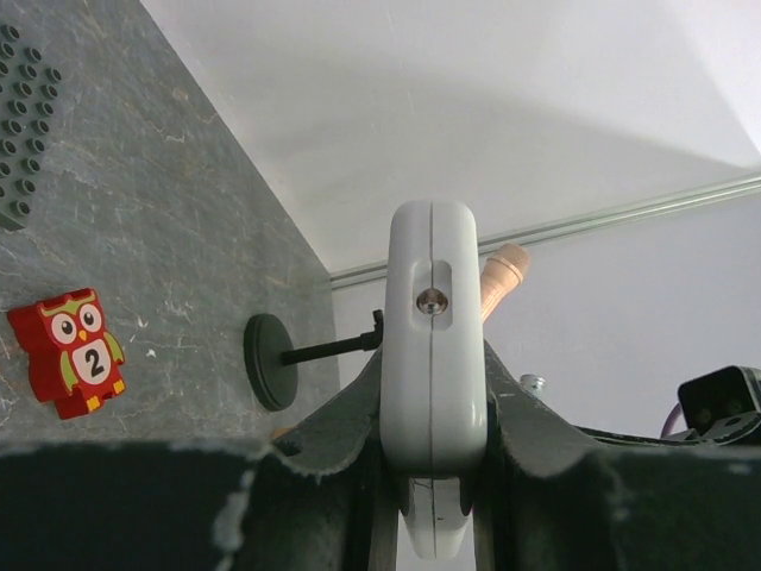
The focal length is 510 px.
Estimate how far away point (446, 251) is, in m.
0.091
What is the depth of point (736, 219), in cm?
99.2
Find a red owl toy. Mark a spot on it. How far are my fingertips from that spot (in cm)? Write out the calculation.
Where the fingertips would meet: pixel (436, 353), depth ≈ 14.9 cm
Red owl toy: pixel (70, 345), depth ≈ 29.3 cm
Forward = object depth − fingertip depth = 29.3 − 14.9 = 14.4 cm
Right of the fingertips ≈ -21.4 cm
Down from the fingertips ≈ 1.5 cm
Distance = √(forward² + right² + down²) = √(14.4² + (-21.4)² + 1.5²) = 25.8 cm
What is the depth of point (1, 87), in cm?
29.3
